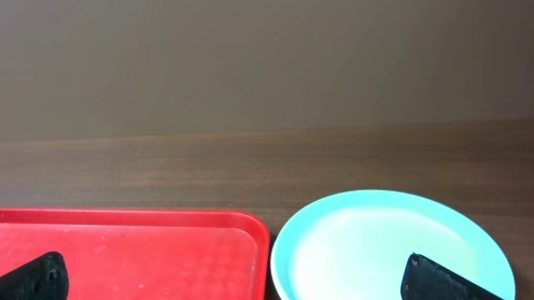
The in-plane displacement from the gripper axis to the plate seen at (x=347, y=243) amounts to 11cm to the right and 16cm down.
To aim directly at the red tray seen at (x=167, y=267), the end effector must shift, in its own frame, down.
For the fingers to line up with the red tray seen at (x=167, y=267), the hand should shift 7cm to the left.
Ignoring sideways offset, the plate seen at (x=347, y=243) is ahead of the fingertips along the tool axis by 20cm.
